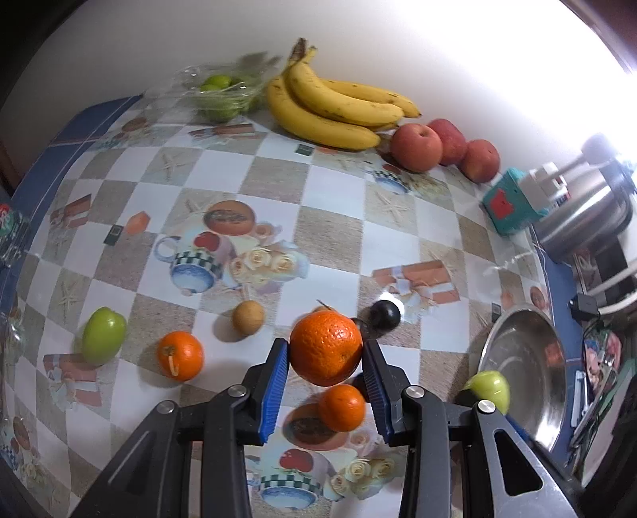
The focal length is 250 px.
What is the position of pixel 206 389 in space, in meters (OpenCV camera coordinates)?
(-0.090, 0.084, 0.160)

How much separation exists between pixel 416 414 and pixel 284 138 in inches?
12.43

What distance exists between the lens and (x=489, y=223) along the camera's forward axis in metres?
0.304

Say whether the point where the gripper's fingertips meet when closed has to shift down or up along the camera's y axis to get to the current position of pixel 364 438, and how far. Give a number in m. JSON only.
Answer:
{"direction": "down", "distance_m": 0.094}

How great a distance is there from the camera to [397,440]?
6.3cm

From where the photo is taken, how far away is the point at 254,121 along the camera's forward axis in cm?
28.4

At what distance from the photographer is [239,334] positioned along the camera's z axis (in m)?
0.182

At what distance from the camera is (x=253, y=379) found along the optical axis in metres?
0.086

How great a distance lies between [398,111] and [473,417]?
33.7 cm

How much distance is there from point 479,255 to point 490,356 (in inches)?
5.02

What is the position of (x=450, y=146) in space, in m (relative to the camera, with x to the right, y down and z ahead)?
(0.192, -0.201, 0.292)

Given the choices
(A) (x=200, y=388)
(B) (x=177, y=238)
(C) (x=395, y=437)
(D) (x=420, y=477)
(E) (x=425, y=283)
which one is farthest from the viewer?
(E) (x=425, y=283)

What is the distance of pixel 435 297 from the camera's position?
231 mm

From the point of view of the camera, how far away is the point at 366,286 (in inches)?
8.65

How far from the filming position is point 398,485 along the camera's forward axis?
0.153m

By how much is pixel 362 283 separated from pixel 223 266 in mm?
123

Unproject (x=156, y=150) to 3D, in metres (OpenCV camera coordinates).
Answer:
(-0.215, -0.168, 0.229)

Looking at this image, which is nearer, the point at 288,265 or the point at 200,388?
the point at 200,388

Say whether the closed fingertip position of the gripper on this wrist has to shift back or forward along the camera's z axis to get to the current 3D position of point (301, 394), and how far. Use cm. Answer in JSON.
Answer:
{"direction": "forward", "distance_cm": 4.4}

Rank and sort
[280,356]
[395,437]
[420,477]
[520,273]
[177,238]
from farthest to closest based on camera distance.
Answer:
[520,273]
[177,238]
[280,356]
[395,437]
[420,477]

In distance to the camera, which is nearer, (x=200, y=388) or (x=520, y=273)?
(x=200, y=388)

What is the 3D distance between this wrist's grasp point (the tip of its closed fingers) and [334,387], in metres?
0.050

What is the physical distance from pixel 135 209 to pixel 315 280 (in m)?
0.211

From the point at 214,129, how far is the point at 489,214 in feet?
1.400

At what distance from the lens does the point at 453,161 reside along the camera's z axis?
31.5 centimetres

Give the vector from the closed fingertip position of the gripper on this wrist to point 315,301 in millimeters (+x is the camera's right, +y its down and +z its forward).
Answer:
(-6, -18, 75)

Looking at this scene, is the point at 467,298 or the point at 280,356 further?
the point at 467,298
